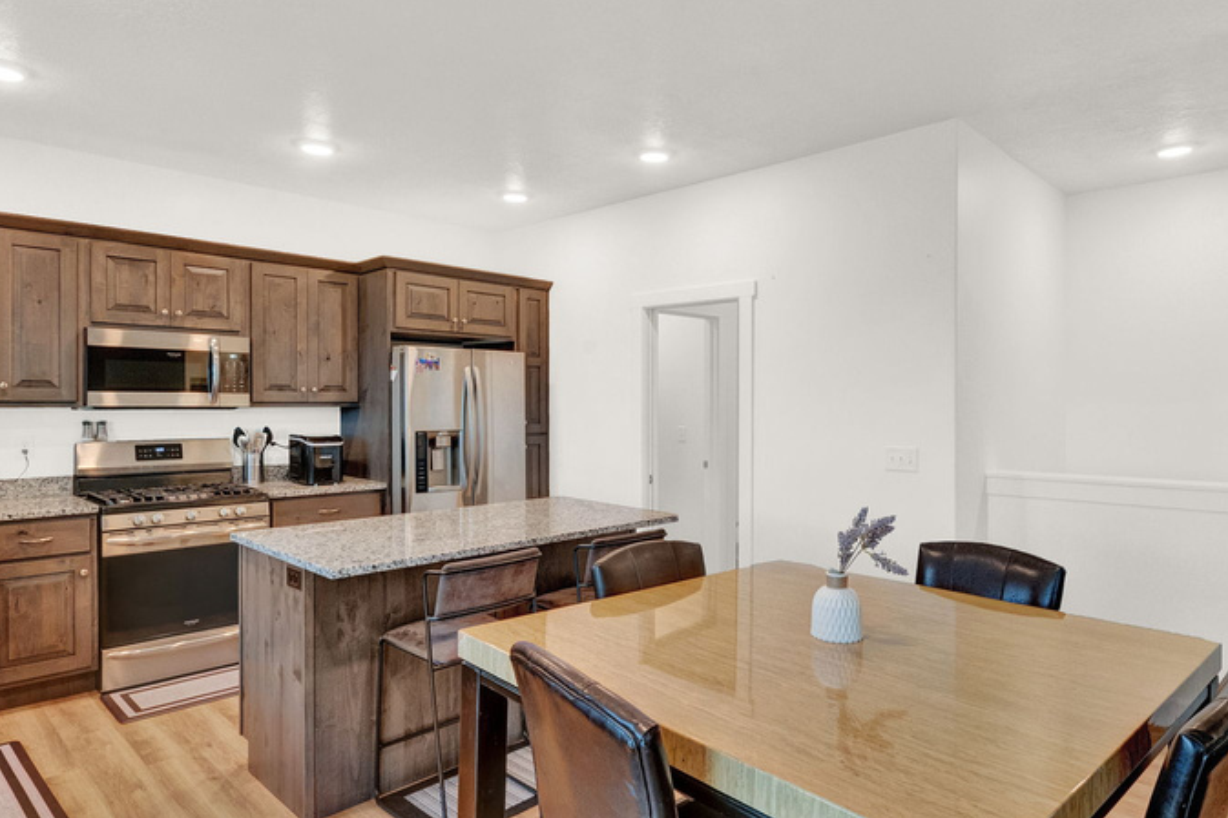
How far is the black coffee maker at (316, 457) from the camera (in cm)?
445.3
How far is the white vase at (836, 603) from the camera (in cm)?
161.7
